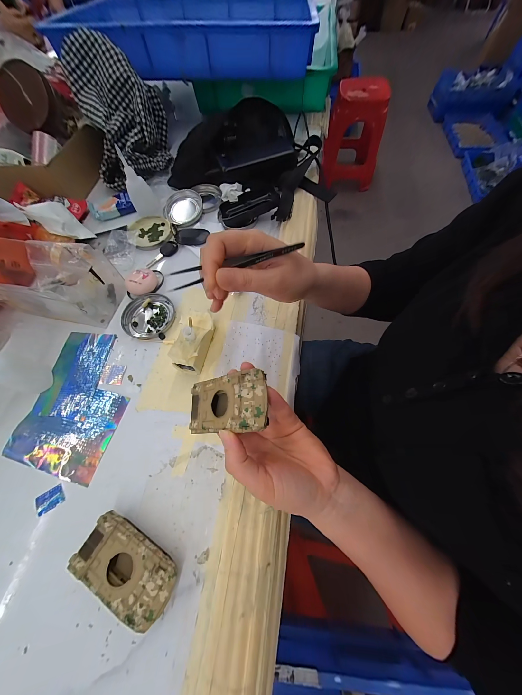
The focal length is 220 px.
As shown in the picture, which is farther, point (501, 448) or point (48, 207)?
point (48, 207)

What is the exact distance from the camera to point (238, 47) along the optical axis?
412 millimetres

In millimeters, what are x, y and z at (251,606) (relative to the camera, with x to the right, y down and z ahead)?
(-9, 244, 207)

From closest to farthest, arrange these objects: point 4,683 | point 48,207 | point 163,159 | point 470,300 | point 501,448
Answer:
1. point 501,448
2. point 470,300
3. point 4,683
4. point 48,207
5. point 163,159

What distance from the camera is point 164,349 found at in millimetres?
323

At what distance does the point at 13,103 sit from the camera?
1.280ft

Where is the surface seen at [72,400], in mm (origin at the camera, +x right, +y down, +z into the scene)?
(-254, 71, 296)

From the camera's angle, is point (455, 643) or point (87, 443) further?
point (87, 443)

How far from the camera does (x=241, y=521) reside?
232 mm

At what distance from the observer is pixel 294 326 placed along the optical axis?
0.331 m

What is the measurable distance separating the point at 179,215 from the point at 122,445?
0.427 meters

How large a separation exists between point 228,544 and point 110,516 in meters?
0.124

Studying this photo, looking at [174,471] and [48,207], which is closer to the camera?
[174,471]

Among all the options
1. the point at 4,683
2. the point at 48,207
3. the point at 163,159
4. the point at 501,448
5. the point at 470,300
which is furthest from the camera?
the point at 163,159

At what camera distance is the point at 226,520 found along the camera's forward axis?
235 mm

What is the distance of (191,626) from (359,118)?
214.1cm

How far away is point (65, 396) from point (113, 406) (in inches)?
2.78

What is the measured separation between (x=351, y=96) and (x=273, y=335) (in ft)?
5.899

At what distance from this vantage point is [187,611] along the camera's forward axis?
21.2 centimetres

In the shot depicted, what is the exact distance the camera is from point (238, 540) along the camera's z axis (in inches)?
8.90

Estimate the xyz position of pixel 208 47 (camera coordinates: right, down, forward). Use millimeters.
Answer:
(-98, -555, 406)

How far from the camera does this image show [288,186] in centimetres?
42.2

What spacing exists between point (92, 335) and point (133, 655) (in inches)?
14.09
